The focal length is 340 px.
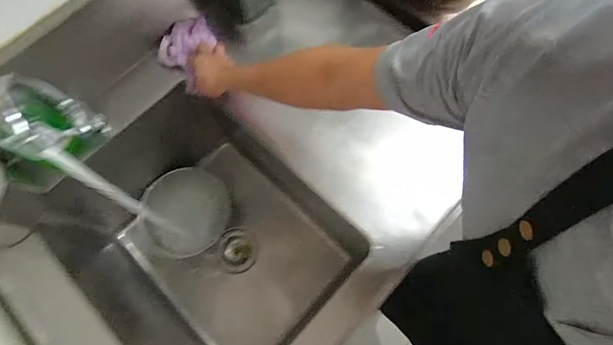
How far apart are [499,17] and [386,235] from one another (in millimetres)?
412

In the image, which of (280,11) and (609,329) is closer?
(609,329)

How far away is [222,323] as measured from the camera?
83.8 cm

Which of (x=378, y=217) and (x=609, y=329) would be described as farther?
(x=378, y=217)

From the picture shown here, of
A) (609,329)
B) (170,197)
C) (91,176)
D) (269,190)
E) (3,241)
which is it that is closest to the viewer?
(609,329)

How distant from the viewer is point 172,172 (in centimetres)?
86.0

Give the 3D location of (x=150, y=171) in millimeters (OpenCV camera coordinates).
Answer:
(-383, -3, 835)

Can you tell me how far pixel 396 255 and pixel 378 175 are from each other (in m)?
0.144

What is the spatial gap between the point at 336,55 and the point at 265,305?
0.673 metres

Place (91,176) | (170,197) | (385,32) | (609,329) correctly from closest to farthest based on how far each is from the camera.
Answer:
(609,329) < (91,176) < (385,32) < (170,197)

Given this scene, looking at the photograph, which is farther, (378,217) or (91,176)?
(378,217)

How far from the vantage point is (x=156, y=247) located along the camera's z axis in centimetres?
84.8

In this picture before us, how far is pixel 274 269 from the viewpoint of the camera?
2.963 feet

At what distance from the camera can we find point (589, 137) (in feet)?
0.675

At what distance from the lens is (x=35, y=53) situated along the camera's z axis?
684 millimetres

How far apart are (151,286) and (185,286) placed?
0.293 ft

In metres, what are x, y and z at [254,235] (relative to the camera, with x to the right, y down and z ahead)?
(-0.139, 0.169, 0.913)

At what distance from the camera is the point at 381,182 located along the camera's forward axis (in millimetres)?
616

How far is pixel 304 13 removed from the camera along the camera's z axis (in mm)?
698

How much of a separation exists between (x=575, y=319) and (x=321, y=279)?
2.290ft

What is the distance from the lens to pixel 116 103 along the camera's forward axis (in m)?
0.792

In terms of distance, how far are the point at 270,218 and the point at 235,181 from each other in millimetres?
139

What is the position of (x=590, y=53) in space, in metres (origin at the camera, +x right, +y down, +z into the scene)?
(0.167, -0.070, 0.199)
